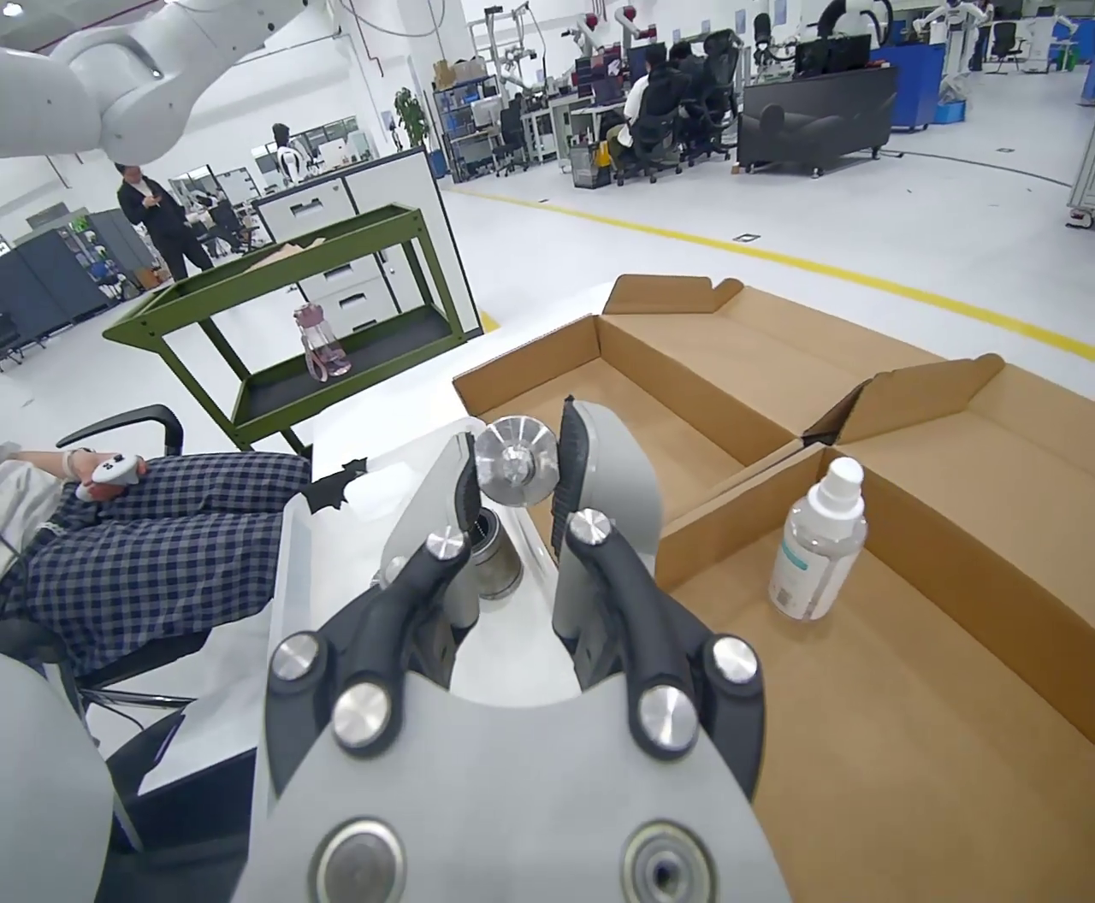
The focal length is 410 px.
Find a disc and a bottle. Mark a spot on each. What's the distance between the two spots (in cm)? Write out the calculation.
Disc: at (511, 462), depth ~ 12.3 cm
Bottle: at (818, 547), depth ~ 21.6 cm
Difference across the image ~ 17.2 cm
Depth difference = 21.6 - 12.3 = 9.3 cm
Straight-line distance = sqrt(difference across the image**2 + depth difference**2) = sqrt(17.2**2 + 9.3**2) = 19.6 cm
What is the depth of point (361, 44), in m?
5.164
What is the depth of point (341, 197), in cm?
167.6
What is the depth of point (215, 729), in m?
0.560
